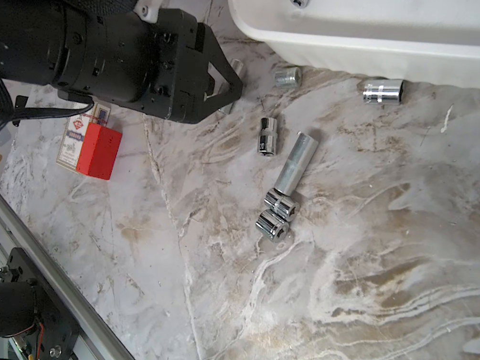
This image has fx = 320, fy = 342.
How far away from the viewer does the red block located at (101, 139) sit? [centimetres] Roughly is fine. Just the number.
39

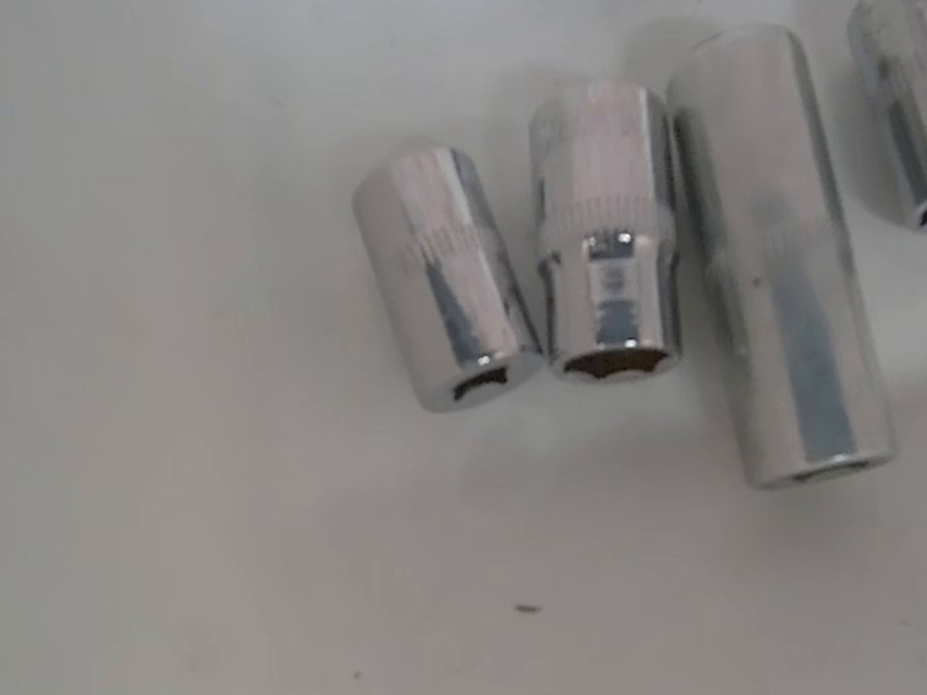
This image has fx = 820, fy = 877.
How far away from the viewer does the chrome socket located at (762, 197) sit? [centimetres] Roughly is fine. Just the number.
9

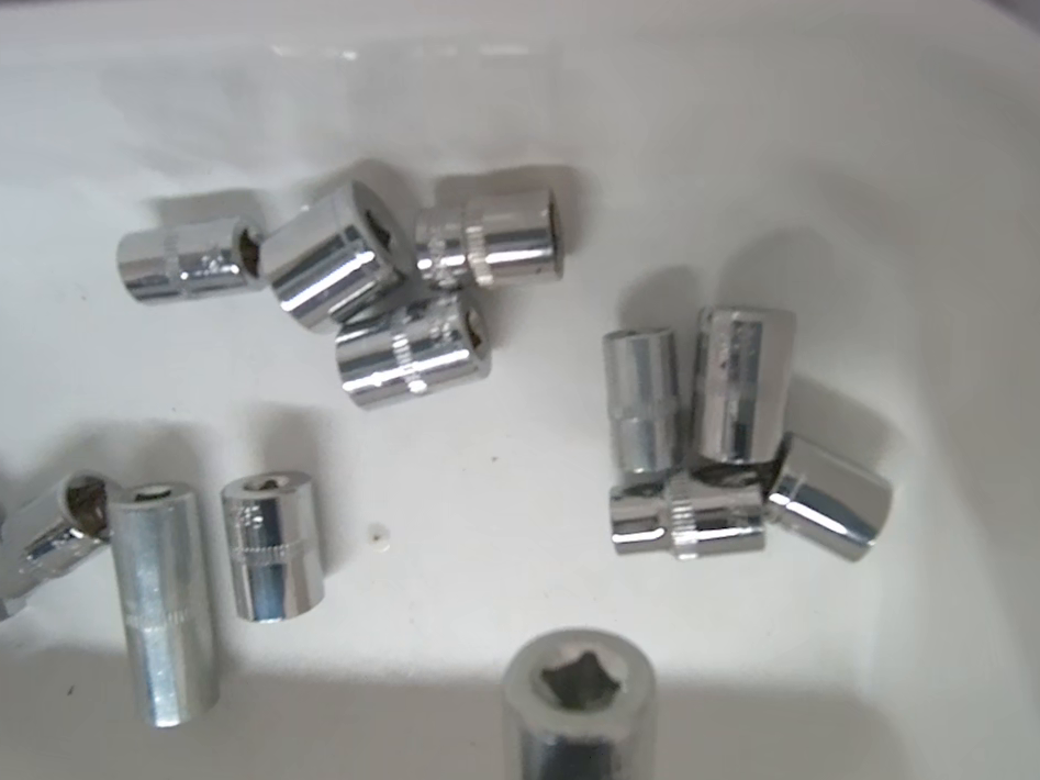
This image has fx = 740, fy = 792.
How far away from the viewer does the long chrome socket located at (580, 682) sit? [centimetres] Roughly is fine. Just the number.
8

